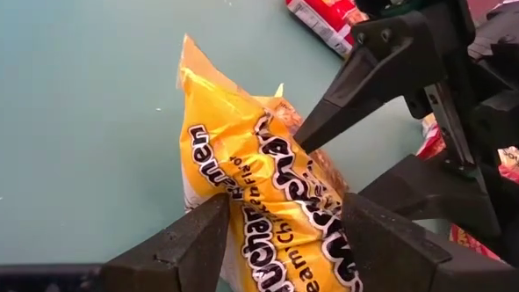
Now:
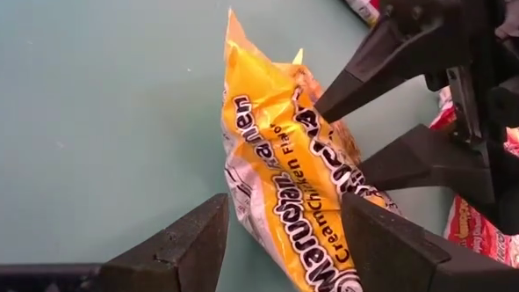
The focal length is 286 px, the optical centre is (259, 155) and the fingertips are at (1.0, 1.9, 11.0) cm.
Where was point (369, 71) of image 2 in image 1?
[346, 96]
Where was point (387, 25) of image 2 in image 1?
[360, 53]
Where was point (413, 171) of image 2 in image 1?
[408, 202]
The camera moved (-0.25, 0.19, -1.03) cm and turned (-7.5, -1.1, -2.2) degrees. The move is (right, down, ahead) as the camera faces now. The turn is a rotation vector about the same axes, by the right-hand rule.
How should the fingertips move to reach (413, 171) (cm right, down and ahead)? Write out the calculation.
Match in image 1: (408, 202)
Lens distortion: small
With the camera's turn undone = (408, 202) rotated by (7.5, 1.1, 2.2) degrees = (412, 170)
Disparity in x = 412 − 413 = -1 px, too small to triangulate
Depth ≈ 16.0 cm
Right of the camera = (x − centre x) × depth ÷ focal length = (413 − 259) × 16.0 ÷ 286 = 8.6 cm
Down from the camera = (y − centre y) × depth ÷ focal length = (171 − 155) × 16.0 ÷ 286 = 0.9 cm
Offset = (right, down, depth) − fingertips = (8.6, 0.9, 16.0) − (1.0, 1.9, 11.0) = (7.6, -1.0, 5.0) cm
Between the fingers? no
